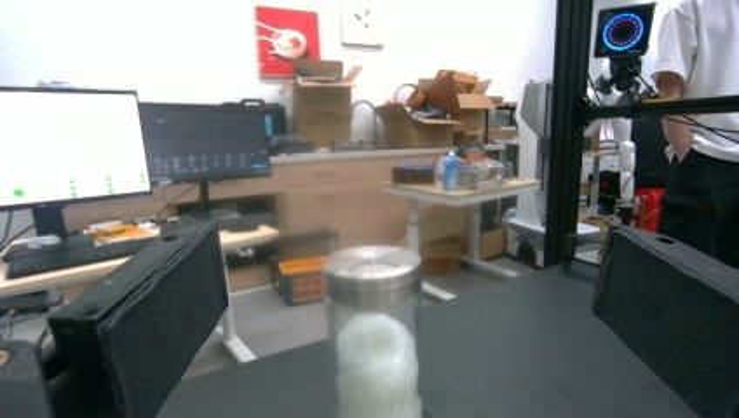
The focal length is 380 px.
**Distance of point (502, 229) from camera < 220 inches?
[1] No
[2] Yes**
2

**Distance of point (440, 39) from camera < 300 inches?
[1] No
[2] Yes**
2

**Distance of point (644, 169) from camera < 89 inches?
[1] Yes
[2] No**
2

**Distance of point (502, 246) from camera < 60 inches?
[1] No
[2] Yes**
1

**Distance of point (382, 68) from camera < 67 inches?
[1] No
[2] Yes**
1

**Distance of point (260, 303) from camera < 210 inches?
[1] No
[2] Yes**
2

